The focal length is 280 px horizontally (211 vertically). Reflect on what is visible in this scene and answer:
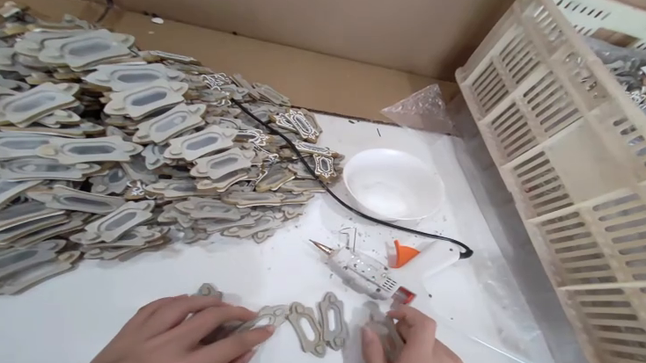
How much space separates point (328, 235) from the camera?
0.940ft

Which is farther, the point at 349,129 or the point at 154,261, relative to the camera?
the point at 349,129

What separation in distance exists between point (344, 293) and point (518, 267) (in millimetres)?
228

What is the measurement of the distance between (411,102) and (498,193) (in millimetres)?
217

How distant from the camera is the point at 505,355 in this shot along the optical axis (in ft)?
0.74

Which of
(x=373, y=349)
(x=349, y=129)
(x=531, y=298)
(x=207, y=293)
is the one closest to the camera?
(x=373, y=349)

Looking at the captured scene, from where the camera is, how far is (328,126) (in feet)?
1.31

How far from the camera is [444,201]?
348mm

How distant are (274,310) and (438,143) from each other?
1.211 ft

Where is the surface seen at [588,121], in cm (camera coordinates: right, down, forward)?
(23.1, -6.9, 24.0)

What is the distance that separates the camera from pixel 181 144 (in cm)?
23.1

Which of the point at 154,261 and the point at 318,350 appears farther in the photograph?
the point at 154,261

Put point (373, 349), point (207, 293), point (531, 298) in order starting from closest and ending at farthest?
point (373, 349) < point (207, 293) < point (531, 298)

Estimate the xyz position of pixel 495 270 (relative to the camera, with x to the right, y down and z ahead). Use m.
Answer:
(0.204, 0.136, 0.290)

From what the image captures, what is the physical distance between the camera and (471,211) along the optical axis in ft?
1.14

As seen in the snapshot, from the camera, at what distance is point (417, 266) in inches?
10.00

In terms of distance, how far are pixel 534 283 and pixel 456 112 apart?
0.35 m

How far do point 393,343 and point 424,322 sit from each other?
0.148 ft

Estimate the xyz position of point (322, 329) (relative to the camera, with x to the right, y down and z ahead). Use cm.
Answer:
(-0.1, 17.2, 21.6)

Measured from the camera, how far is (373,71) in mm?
503

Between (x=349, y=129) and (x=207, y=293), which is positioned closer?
(x=207, y=293)

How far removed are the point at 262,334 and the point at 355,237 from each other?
148mm

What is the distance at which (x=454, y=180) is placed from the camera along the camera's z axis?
37.7cm
